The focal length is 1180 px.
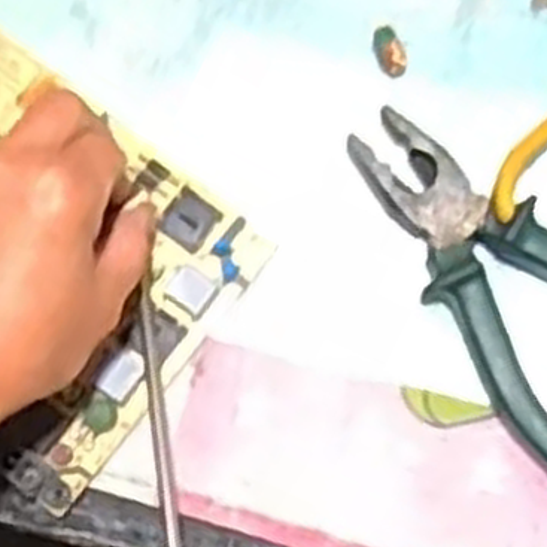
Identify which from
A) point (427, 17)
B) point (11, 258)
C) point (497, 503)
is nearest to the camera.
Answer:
point (11, 258)

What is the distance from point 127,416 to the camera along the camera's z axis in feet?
1.576

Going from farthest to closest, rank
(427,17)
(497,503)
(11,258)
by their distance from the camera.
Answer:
1. (427,17)
2. (497,503)
3. (11,258)

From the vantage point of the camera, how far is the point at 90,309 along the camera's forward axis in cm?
41.7

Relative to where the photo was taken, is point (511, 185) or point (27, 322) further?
point (511, 185)

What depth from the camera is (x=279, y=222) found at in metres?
0.501

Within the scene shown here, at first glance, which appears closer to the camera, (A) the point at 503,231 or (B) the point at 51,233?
(B) the point at 51,233

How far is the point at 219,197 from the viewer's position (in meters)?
0.503

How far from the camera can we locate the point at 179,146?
0.510 metres

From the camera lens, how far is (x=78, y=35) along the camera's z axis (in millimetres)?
525

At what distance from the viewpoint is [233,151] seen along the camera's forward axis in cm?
51.0

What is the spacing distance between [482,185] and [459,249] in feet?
0.113

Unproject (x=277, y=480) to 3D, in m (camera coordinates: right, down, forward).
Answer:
(0.002, 0.084, 0.474)

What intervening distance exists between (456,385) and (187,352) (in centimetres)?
11.2

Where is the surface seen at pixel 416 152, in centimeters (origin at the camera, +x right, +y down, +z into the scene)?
(5.9, -5.0, 48.9)

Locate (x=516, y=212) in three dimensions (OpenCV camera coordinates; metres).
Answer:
(0.097, -0.024, 0.467)

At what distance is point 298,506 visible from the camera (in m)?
0.472

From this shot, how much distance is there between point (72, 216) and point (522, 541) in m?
0.218

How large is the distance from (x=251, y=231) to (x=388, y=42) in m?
0.098

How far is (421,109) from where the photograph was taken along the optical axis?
1.665ft

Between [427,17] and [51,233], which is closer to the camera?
[51,233]

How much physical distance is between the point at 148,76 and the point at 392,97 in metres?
0.106

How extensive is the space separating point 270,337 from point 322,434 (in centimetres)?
4.6
